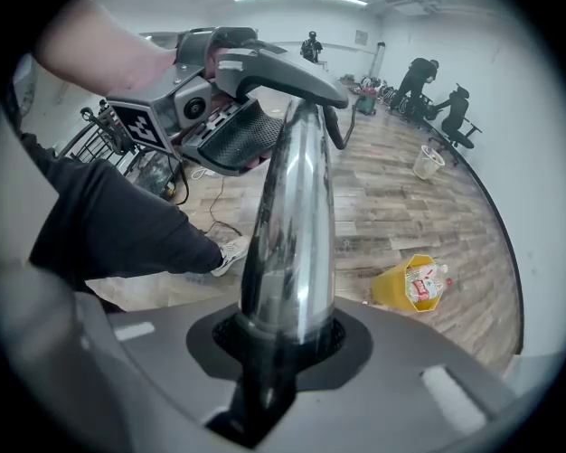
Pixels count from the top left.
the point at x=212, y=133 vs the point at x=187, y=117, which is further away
the point at x=212, y=133
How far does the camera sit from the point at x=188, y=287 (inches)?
26.0in
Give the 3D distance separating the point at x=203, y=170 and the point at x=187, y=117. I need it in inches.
50.6in
